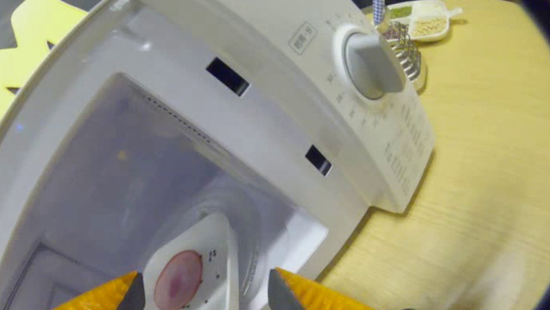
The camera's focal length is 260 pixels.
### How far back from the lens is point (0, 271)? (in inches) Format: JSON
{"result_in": 2}

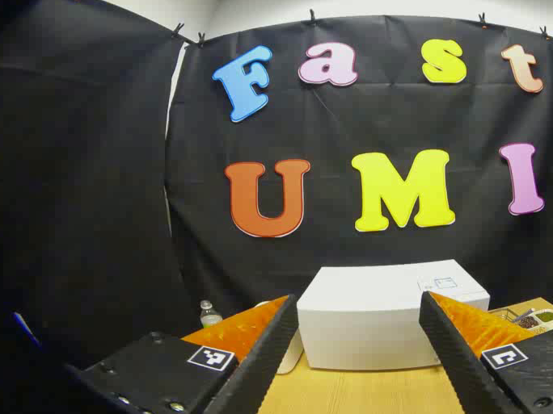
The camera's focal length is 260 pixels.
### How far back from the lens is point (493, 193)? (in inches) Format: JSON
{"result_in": 25}

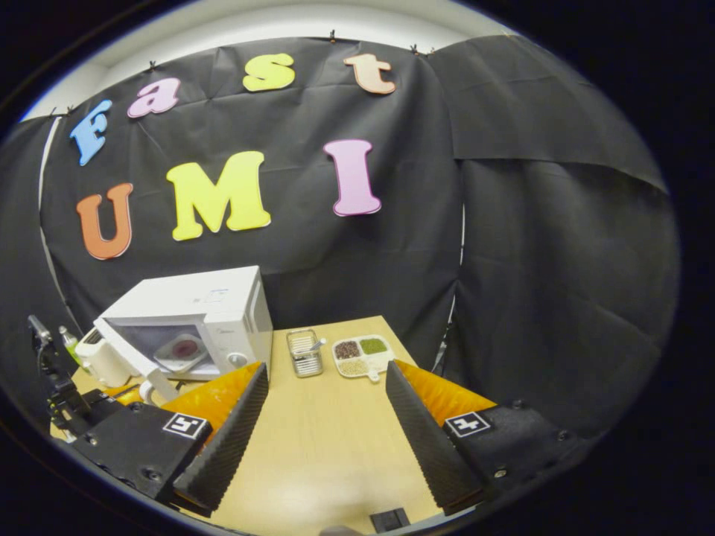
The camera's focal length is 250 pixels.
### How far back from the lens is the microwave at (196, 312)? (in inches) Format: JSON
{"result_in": 16}

